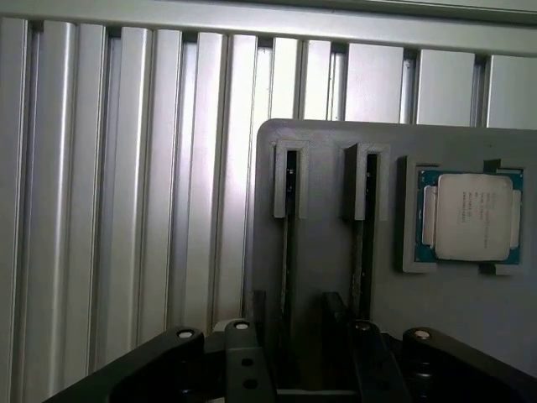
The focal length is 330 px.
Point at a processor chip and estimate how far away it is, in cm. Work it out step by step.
Pixel: (474, 201)
Opposite edges: (472, 260), (475, 174)
Span in the image = sqrt((475 - 472)^2 + (260 - 174)^2) = 86 px
Actual span: about 4.2 cm
Distance = focal length * actual span / span in the image = 330 * 4.2 / 86 = 16.1 cm
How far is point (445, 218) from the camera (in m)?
0.159
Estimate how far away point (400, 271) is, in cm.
17.2
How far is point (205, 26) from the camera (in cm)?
17.7
